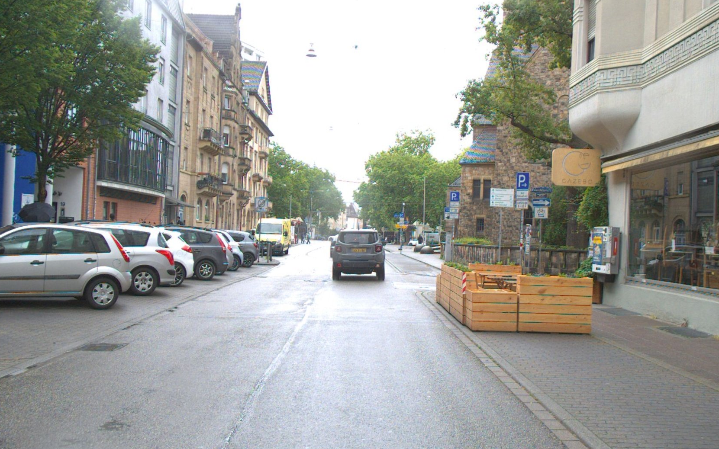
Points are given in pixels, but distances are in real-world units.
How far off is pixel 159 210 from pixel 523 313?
41.7 metres

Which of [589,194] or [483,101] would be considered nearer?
[589,194]

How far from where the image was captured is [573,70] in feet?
58.0

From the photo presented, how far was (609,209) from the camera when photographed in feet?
54.9

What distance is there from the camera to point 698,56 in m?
12.6

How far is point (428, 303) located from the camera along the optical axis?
16112mm

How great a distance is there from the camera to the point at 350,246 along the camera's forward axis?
2286 cm

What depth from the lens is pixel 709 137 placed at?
11622 mm

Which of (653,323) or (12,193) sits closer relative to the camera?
(653,323)

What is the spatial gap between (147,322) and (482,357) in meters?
6.00

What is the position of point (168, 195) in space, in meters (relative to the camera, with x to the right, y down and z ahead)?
(-14.50, -2.06, 52.96)

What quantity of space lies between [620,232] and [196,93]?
48237mm

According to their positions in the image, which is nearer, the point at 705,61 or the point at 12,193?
the point at 705,61

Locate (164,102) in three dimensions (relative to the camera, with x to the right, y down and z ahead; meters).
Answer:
(-13.86, -8.24, 49.81)

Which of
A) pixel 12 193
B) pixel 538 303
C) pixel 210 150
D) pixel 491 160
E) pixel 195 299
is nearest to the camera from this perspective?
pixel 538 303

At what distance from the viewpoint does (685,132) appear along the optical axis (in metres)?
13.1

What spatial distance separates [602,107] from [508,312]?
6449mm

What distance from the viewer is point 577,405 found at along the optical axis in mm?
6461

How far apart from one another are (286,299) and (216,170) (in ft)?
178

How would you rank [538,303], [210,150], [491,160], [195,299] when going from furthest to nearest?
[210,150] > [491,160] > [195,299] > [538,303]

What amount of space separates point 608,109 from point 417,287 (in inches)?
306

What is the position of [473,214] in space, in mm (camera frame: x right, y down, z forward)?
(8635, -743, 52831)

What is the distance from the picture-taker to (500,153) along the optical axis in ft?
163
